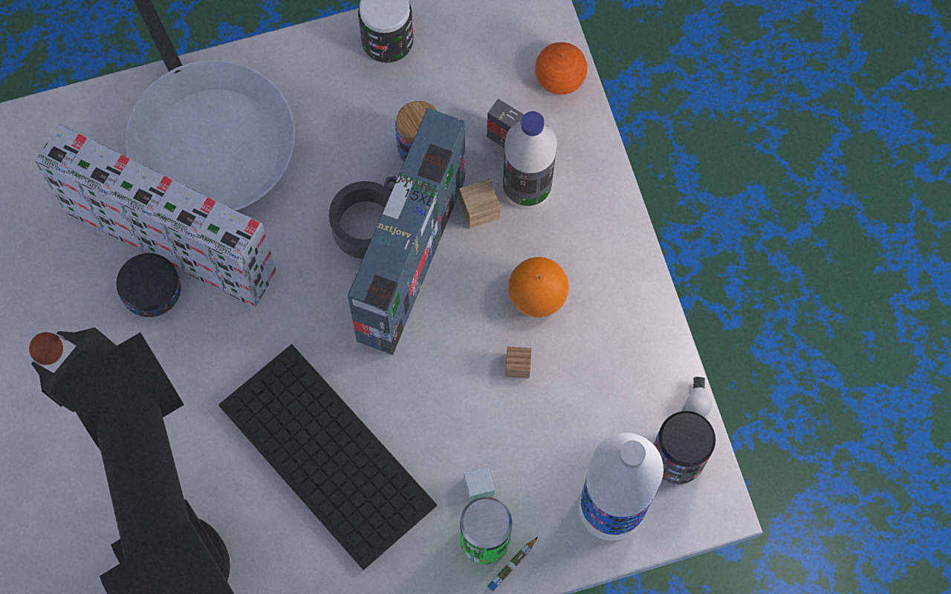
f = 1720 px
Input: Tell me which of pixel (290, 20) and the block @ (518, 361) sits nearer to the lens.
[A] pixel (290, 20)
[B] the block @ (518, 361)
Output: [B] the block @ (518, 361)
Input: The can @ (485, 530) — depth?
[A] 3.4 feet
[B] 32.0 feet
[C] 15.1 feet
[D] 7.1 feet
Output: [D] 7.1 feet
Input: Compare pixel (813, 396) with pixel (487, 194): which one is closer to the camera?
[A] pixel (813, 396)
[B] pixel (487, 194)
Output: [B] pixel (487, 194)
